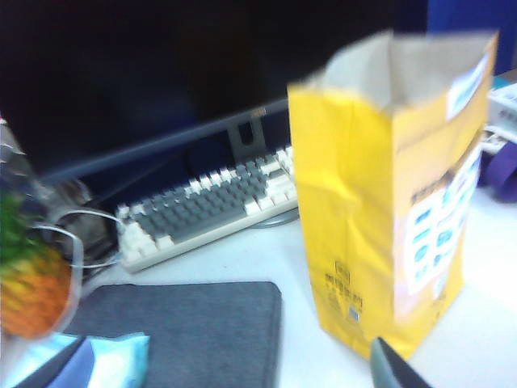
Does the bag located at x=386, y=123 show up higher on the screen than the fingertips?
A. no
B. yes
B
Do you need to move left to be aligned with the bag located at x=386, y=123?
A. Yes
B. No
B
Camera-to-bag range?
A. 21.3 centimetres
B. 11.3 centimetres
A
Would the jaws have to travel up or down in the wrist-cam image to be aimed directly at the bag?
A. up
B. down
A
